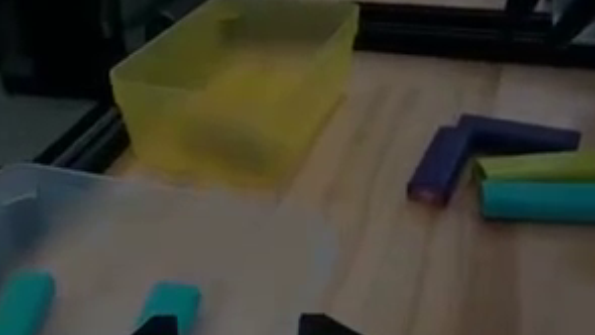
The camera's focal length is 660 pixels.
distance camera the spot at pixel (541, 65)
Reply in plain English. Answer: Seen from the camera, the spot at pixel (541, 65) lies at a depth of 59.7 centimetres.
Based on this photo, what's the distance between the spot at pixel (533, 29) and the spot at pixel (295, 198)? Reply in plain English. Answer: Measured in 3D, the distance from the spot at pixel (533, 29) to the spot at pixel (295, 198) is 30.7 centimetres.
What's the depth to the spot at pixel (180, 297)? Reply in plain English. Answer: The camera sees the spot at pixel (180, 297) at a depth of 32.6 centimetres.
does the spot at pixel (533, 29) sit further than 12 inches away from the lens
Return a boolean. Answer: true
